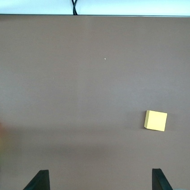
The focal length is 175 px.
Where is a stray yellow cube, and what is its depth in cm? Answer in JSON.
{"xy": [156, 121], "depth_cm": 58.7}
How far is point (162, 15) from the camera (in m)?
0.639
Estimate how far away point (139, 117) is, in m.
0.648
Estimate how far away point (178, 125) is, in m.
0.642
